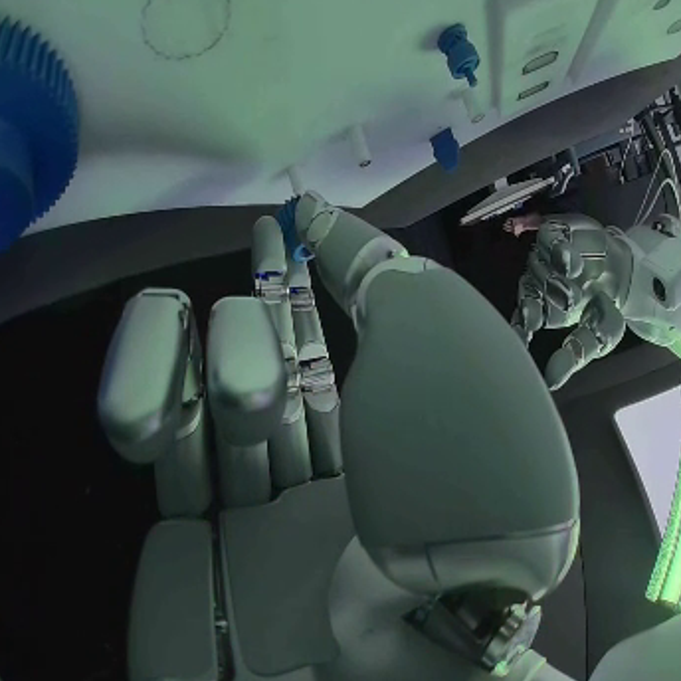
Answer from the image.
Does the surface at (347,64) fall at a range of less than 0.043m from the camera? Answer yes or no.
no

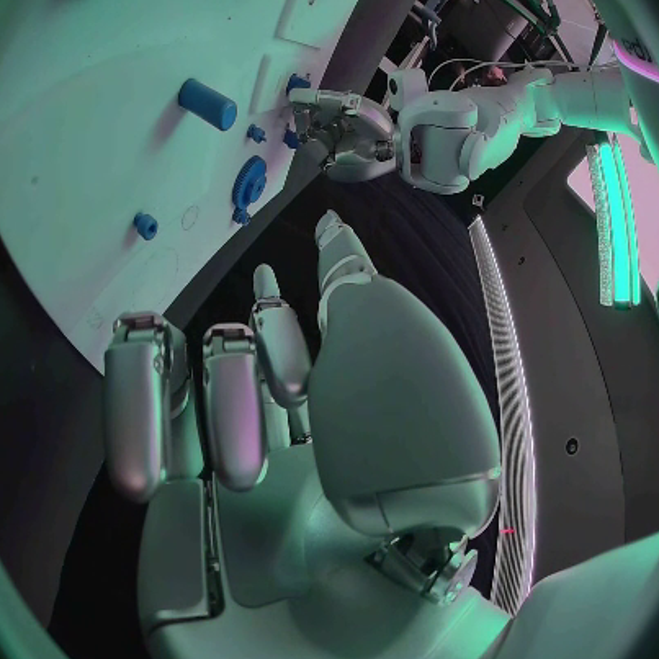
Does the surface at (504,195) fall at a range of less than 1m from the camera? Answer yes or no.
no

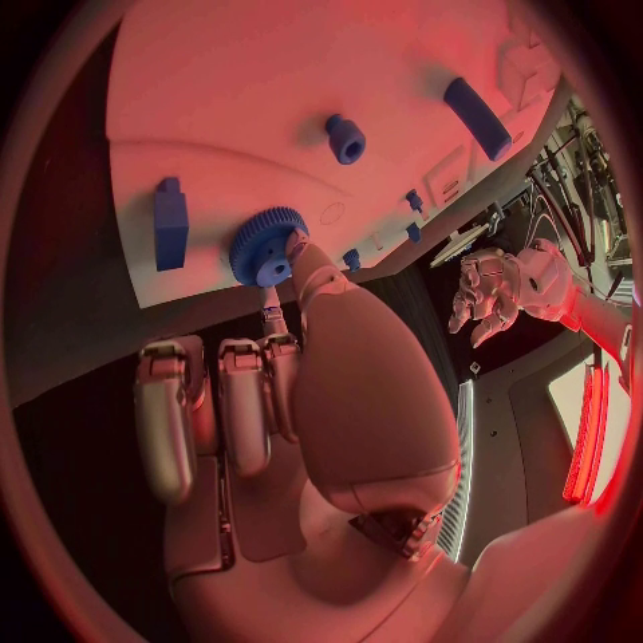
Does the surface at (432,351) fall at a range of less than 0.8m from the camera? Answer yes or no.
no

